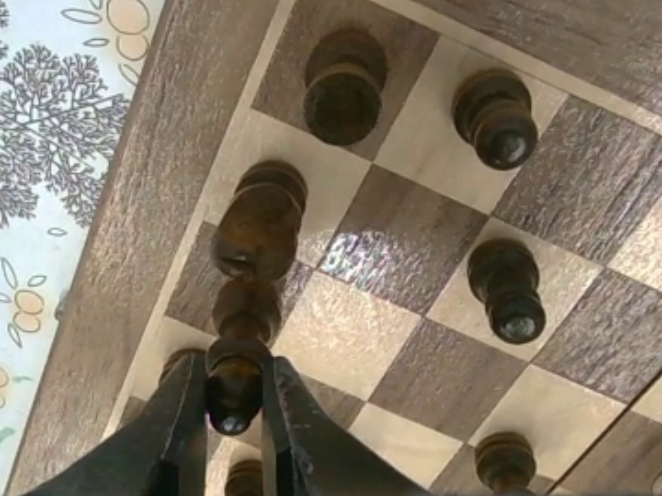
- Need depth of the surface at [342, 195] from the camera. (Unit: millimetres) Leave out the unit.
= 169
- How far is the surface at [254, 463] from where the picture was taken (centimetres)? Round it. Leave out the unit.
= 21
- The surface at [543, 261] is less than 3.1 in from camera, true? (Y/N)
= N.
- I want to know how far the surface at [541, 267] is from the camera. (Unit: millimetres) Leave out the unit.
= 175
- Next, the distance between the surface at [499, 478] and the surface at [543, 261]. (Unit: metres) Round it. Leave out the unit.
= 0.06
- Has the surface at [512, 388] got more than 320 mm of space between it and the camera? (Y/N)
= N.
